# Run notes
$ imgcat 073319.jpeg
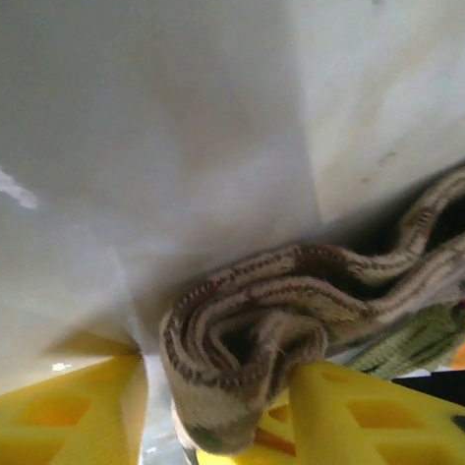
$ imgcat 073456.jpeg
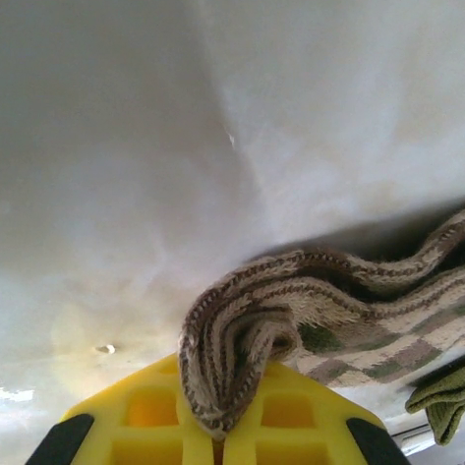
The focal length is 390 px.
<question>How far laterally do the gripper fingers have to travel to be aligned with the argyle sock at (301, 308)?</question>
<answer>1.8 centimeters right</answer>
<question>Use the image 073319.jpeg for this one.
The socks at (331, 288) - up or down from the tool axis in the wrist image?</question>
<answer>up</answer>
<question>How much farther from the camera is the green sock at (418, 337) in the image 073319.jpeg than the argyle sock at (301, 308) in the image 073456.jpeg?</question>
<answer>11.1 centimeters</answer>
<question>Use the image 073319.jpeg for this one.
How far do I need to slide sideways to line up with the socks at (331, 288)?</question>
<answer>2.4 centimeters right</answer>
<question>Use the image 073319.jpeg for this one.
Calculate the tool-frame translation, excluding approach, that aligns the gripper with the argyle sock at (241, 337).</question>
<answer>0.5 centimeters right / 1.5 centimeters up</answer>
